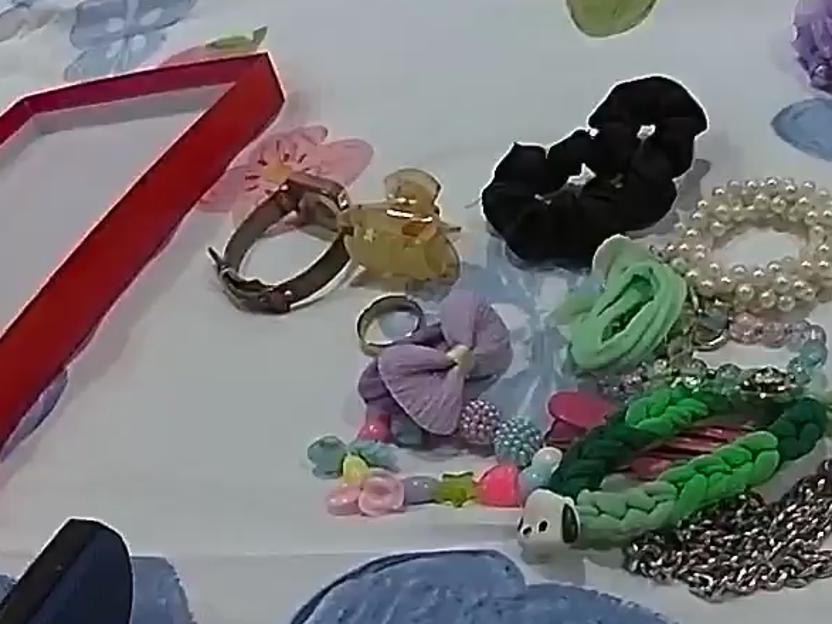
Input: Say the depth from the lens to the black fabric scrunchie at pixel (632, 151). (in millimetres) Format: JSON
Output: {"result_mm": 315}
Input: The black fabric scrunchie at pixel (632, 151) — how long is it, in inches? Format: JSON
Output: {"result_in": 3.4}
